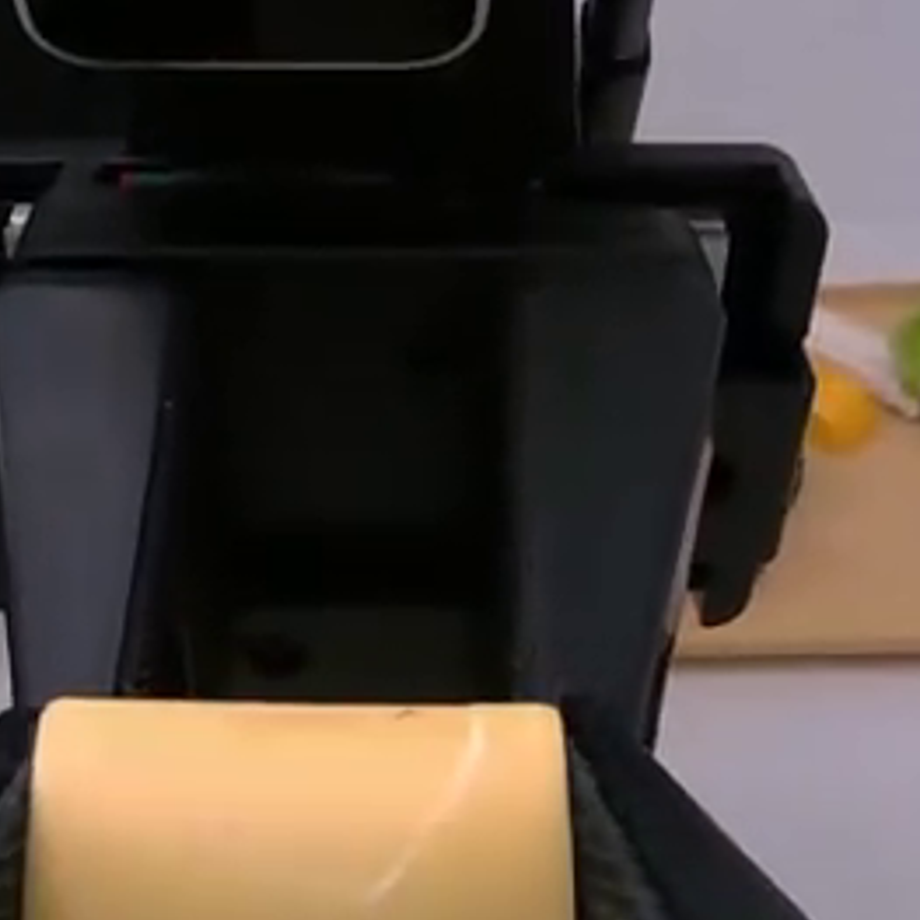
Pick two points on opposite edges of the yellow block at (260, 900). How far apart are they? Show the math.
Actual size ≈ 3.1 cm
Edge pixels: (26, 900), (571, 900)
Size in pixels = 571 − 26 = 545 px
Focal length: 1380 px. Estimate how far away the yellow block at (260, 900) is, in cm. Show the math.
Depth = focal length × actual size ÷ size in pixels = 1380 × 3.1 ÷ 545 = 7.8 cm
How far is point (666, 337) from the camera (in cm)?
12.5
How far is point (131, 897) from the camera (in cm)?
7.8
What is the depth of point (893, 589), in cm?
49.9
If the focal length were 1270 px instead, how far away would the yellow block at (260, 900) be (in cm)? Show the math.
Depth = focal length × actual size ÷ size in pixels = 1270 × 3.1 ÷ 545 = 7.2 cm
